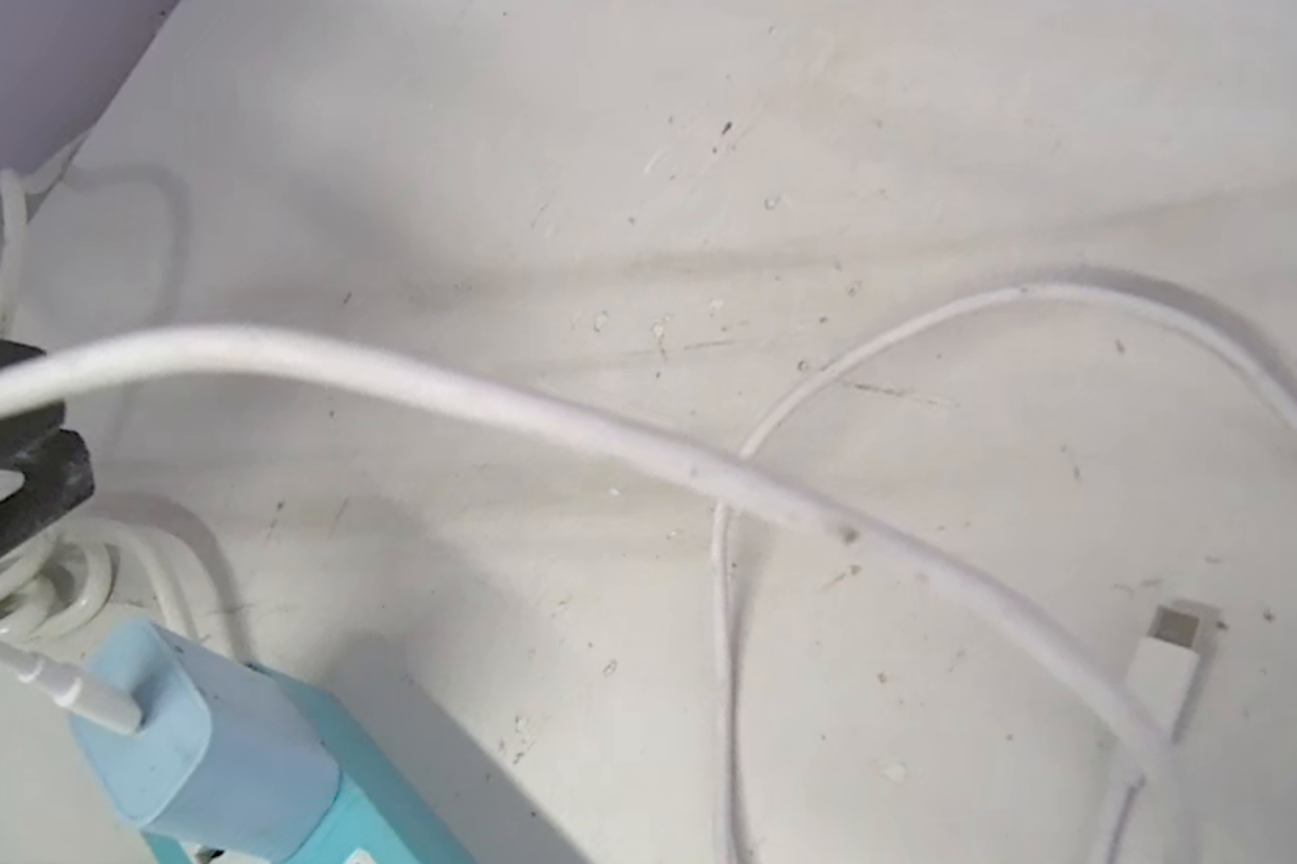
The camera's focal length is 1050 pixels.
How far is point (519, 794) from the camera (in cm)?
25.1
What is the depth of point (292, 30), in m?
0.41
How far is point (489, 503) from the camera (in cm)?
28.5
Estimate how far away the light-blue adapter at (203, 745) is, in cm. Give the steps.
Actual size ≈ 3.7 cm
Opposite edges: (159, 837), (242, 665)
Size in the image = √((242 - 159)² + (837 - 665)²) = 191 px
Distance from the camera = focal length × actual size / size in the image = 1050 × 3.7 / 191 = 20.3 cm
